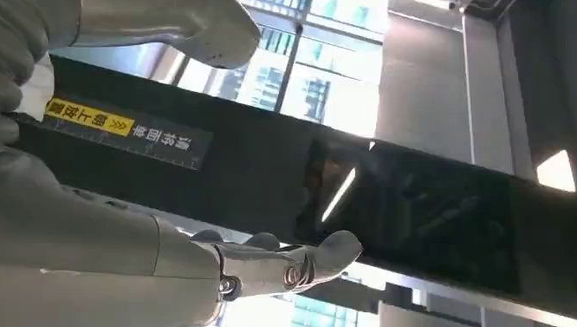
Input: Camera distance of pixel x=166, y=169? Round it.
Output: Approximately 38 cm
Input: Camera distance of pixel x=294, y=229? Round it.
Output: Approximately 38 cm
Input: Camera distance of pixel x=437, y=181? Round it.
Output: Approximately 43 cm
